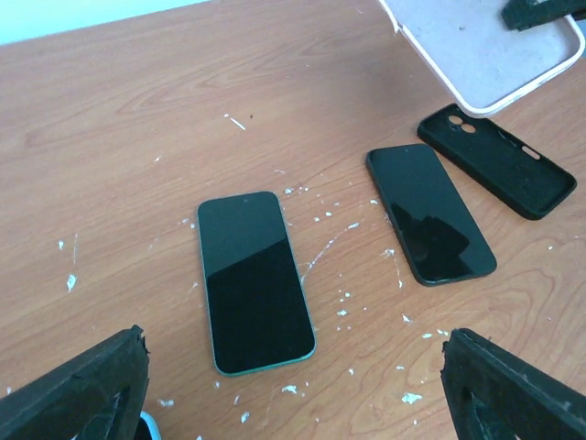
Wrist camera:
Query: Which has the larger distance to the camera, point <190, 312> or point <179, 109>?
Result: Point <179, 109>
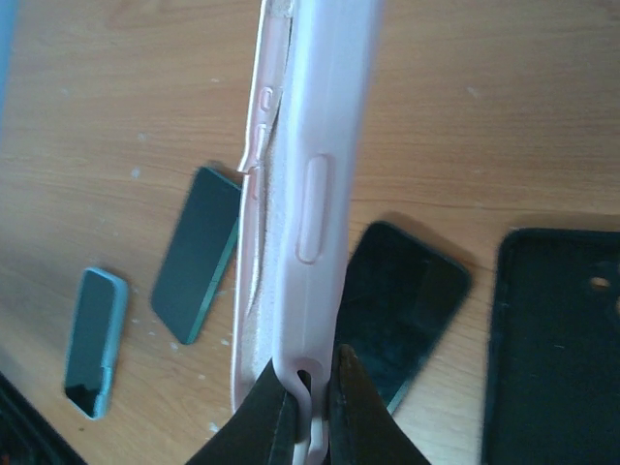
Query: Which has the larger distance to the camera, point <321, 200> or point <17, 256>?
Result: Point <17, 256>
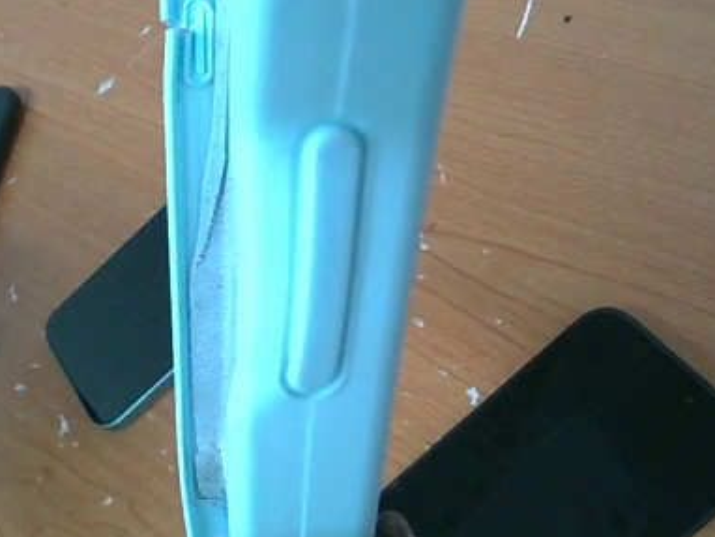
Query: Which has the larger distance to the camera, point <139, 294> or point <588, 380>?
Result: Point <139, 294>
